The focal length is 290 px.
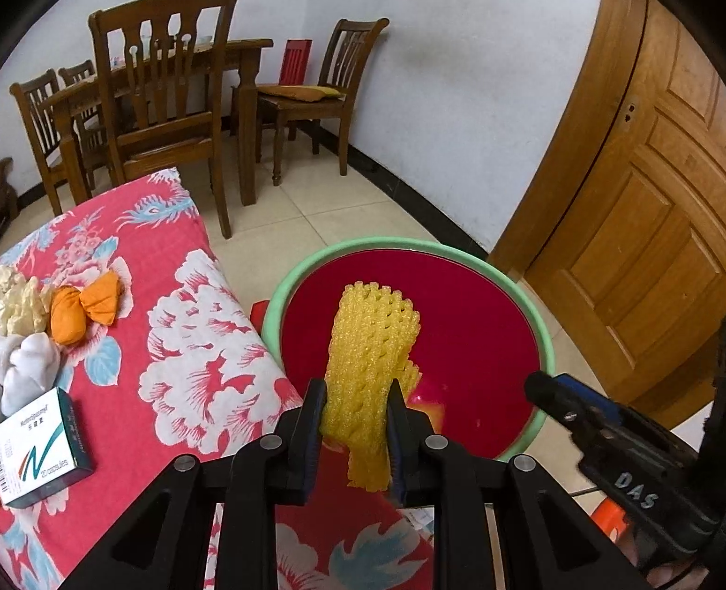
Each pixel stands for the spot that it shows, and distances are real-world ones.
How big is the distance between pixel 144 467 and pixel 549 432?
3.291 feet

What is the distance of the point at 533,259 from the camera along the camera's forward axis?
1.119 metres

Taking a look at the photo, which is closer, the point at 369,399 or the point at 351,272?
the point at 369,399

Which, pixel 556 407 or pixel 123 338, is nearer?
pixel 556 407

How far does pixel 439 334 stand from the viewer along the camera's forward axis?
369mm

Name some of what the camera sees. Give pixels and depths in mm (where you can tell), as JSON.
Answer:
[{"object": "medicine box", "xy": [35, 451]}, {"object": "red floral tablecloth", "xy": [176, 320], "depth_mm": 159}, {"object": "wooden door", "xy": [645, 226]}, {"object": "yellow foam fruit net", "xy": [373, 339]}, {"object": "orange wrapper", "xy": [85, 310]}, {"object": "cream foam net", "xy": [14, 306]}]

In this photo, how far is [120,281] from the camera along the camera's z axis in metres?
0.166

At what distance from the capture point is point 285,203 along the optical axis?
125.2 centimetres

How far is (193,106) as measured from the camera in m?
1.523

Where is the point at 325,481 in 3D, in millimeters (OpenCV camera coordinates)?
(-18, 89, 117)

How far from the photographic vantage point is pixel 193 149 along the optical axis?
707mm

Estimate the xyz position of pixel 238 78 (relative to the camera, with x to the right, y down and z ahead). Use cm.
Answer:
(-90.3, -162.3, 155.2)

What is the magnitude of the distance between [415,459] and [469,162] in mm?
1156

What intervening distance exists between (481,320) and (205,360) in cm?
28.0

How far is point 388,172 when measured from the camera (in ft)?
4.583

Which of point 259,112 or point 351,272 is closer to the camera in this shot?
point 351,272

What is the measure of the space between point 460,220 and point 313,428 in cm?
119.3

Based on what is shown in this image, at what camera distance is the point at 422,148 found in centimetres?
115.8
